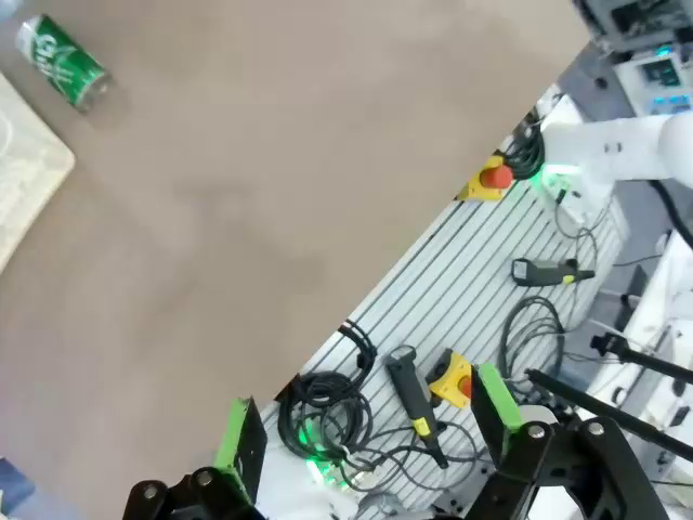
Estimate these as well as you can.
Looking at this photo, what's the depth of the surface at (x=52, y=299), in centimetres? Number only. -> 35.4
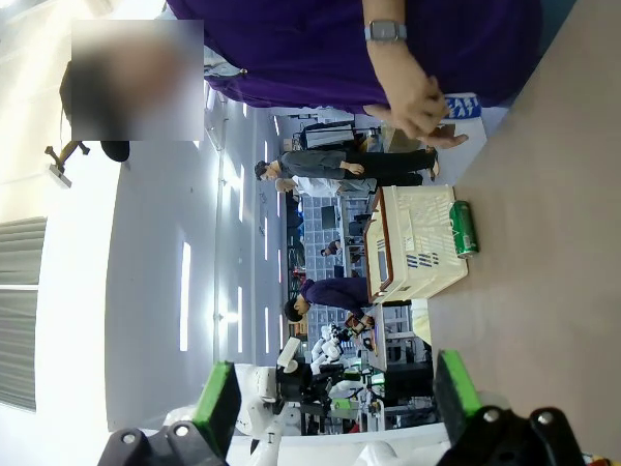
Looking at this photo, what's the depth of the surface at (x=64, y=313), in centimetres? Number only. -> 189.5
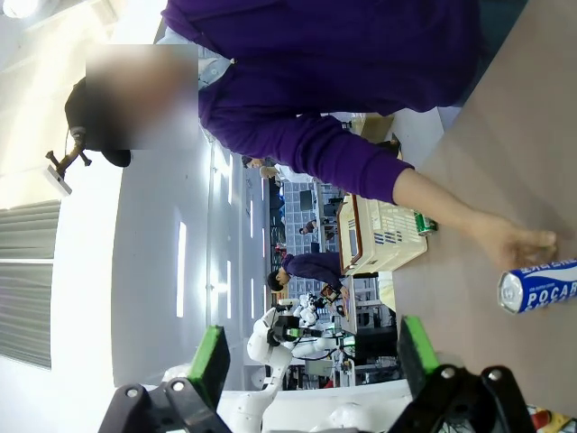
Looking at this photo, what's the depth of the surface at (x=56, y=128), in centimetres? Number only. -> 231.5
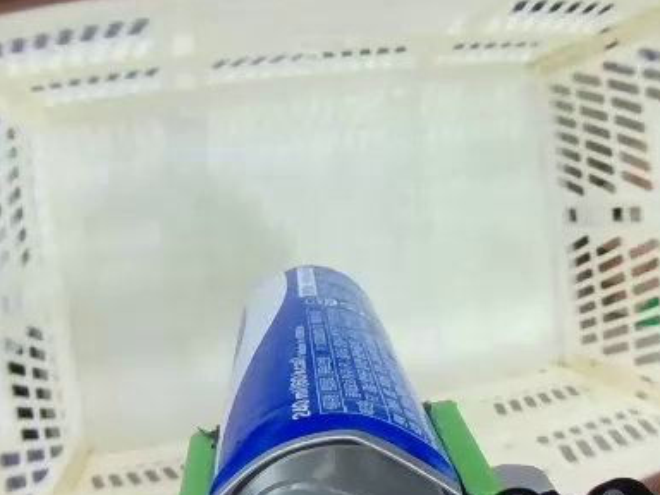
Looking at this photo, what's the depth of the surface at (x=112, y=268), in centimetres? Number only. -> 39.4
